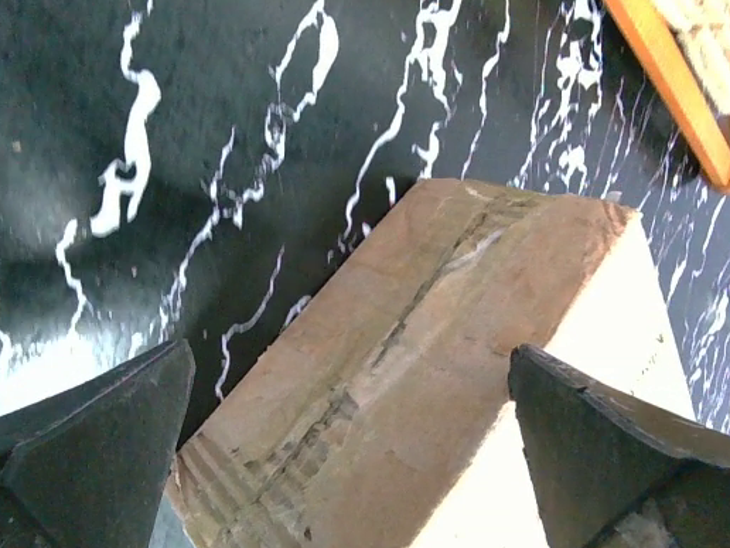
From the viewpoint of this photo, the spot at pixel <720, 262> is 50 centimetres away.
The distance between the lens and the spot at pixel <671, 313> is 46 centimetres.
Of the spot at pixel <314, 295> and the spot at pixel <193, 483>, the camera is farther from the spot at pixel <314, 295>.
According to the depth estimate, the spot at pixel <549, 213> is 19 centimetres from the camera.
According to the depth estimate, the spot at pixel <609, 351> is 18 centimetres from the camera.
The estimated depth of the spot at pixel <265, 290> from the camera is 22 centimetres.
